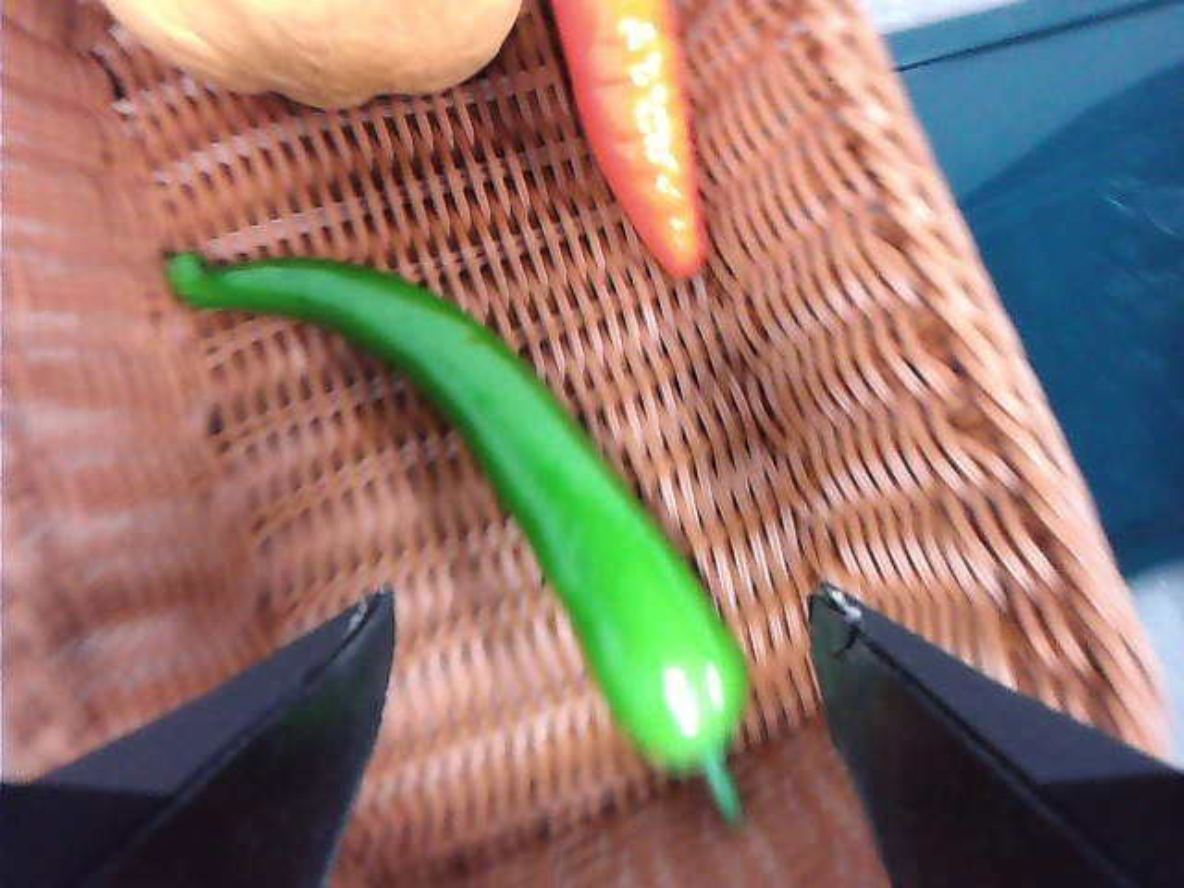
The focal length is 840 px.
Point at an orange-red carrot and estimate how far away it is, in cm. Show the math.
Position in the image: (639, 115)
Edge pixels: (590, 145), (688, 126)
Size in the image = √((688 - 590)² + (145 - 126)²) = 100 px
Actual size ≈ 2.4 cm
Distance from the camera = focal length × actual size / size in the image = 840 × 2.4 / 100 = 20.2 cm
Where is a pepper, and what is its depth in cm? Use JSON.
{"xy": [493, 424], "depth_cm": 18.6}
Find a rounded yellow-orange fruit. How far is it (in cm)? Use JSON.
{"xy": [326, 41], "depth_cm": 18.2}
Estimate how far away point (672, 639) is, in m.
0.17
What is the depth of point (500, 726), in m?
0.20
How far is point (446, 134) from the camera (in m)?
0.23
